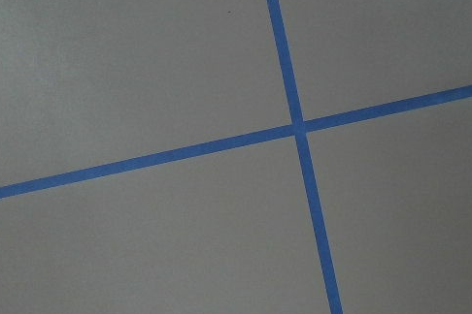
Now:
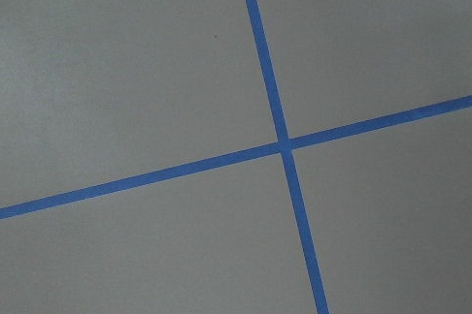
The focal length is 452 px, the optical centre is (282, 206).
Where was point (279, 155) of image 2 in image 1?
[293, 138]
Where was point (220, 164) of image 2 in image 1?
[232, 146]
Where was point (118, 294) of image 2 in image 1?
[122, 278]
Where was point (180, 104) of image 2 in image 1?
[190, 82]
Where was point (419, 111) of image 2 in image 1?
[440, 96]
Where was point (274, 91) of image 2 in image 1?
[289, 71]
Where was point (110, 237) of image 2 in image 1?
[115, 219]
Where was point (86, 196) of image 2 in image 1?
[91, 176]
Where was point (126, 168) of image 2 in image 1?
[133, 147]
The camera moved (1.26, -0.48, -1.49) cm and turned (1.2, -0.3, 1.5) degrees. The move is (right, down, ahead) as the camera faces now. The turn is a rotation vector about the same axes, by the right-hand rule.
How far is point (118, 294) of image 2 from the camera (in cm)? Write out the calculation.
In image 1: (122, 278)
Lens distortion: small
Without the rotation = (122, 278) rotated by (-1.2, 0.3, -1.5) degrees = (126, 292)
Parallax in x = 126 − 118 = 8 px, too small to triangulate
Depth by eye ≈ 41.2 cm
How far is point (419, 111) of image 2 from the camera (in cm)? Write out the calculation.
In image 1: (440, 96)
Lens distortion: small
Without the rotation = (440, 96) rotated by (-1.2, 0.3, -1.5) degrees = (439, 102)
Parallax in x = 439 − 419 = 20 px
Pixels from centre = 439 − 282 = 157 px
Depth = (focal length × move right − pixels from centre × move ahead) / parallax = (452 × 1.26 − 157 × (-1.49)) / 20 = (569.52 − (-233.93)) / 20 = 803.45 / 20 = 40.2 cm
